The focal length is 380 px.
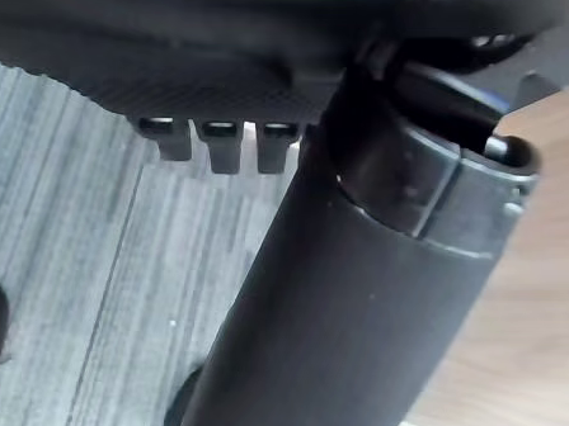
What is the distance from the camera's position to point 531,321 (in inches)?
21.42

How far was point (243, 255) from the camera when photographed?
627 mm

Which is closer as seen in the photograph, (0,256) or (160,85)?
(160,85)

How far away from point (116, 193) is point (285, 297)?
1.862 ft

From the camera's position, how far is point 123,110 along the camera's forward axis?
81 millimetres

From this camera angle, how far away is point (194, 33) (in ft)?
0.16

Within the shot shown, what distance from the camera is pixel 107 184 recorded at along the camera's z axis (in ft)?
1.84

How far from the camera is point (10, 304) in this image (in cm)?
48.3

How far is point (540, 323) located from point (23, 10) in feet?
2.13

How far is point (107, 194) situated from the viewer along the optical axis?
55.9 centimetres

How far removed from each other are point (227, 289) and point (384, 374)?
22.35 inches

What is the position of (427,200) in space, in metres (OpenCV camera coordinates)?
(0.018, -0.001, 0.048)

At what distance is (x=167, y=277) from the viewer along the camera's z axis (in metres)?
0.57

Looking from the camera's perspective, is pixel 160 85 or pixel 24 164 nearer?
pixel 160 85

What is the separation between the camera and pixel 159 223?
0.58 m

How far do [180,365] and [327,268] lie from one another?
567 mm

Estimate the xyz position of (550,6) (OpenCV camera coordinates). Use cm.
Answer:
(3.3, -2.6, 4.9)

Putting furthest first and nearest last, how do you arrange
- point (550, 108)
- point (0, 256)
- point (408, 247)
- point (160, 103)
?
point (550, 108)
point (0, 256)
point (160, 103)
point (408, 247)

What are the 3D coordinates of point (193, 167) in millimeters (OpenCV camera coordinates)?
(-150, -74, 623)

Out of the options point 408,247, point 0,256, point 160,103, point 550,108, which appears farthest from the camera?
point 550,108

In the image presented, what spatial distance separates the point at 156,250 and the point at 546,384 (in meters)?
0.58

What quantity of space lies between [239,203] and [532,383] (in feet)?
1.67

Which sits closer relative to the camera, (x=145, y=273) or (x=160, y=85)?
(x=160, y=85)
